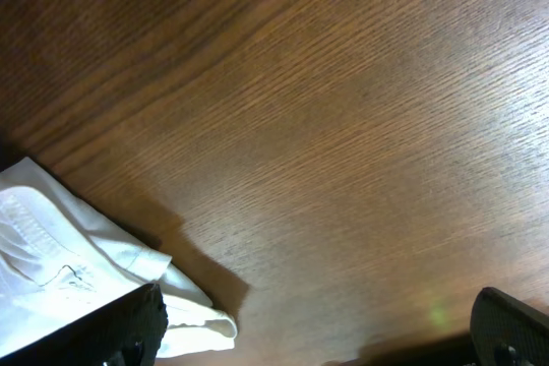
How far are the pincers' tips from the white cloth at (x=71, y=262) in inches? No need to be exact. Answer in a sentence. It's 9 inches.
